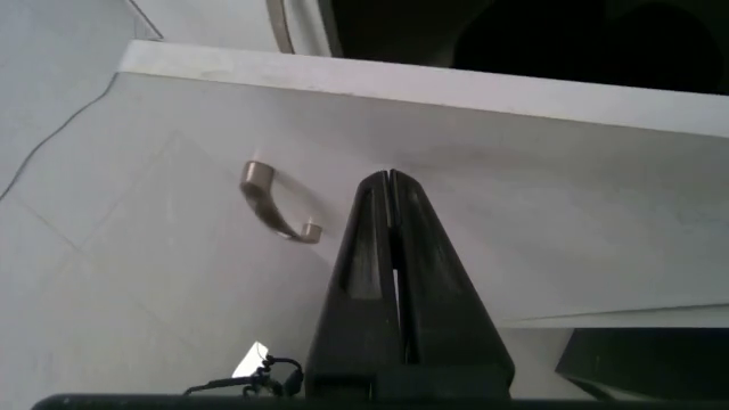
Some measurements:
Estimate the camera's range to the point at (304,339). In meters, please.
0.841 meters
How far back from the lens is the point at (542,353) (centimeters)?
84.8 centimeters
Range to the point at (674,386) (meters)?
0.544 meters
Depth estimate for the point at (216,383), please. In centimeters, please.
82.1 centimeters
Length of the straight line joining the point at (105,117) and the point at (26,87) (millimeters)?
316 millimeters
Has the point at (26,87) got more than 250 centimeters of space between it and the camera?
no
